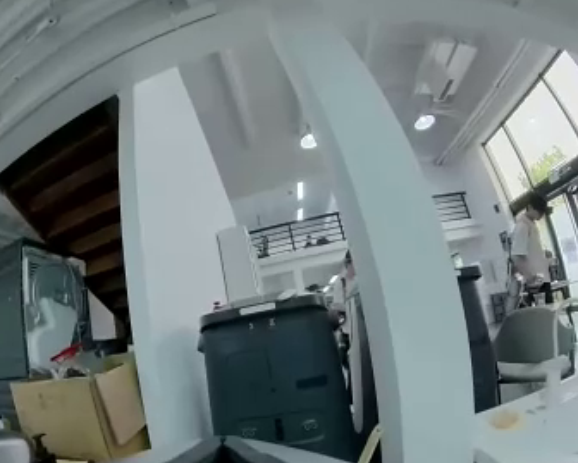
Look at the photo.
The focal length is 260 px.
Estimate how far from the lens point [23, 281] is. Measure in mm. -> approx. 969 mm
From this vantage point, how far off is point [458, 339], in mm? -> approx. 585 mm
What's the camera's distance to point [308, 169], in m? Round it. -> approx. 6.73 m
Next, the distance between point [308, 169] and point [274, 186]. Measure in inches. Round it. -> approx. 38 in
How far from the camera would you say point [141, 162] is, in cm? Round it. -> approx. 114 cm
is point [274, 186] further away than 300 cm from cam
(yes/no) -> yes
